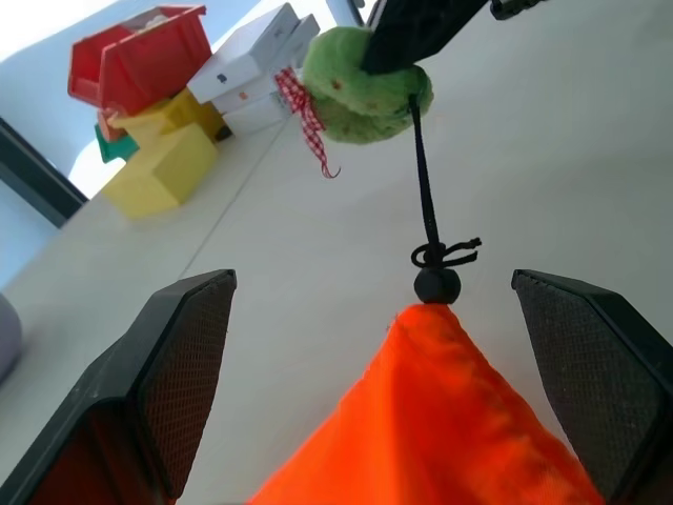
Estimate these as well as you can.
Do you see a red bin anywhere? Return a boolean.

true

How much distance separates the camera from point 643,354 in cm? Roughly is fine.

6

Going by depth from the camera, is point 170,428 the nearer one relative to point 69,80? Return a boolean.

true

